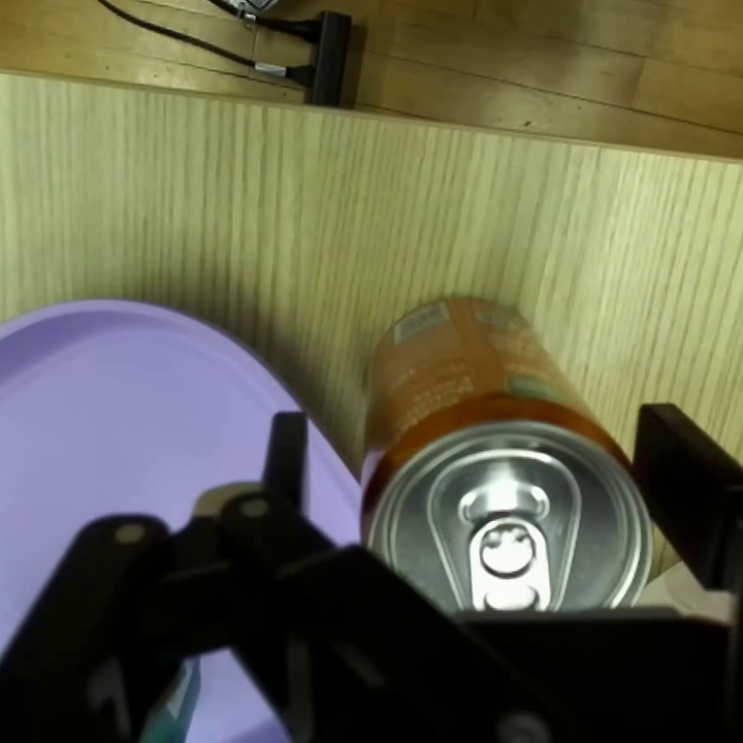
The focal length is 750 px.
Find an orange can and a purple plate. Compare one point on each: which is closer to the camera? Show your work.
Orange can: at (498, 463), depth ≈ 14.4 cm
Purple plate: at (79, 434), depth ≈ 25.5 cm
Comparison: 14.4 < 25.5
Answer: orange can
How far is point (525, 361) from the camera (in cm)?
17.2
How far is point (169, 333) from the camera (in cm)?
24.2
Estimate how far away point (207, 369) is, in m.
0.245
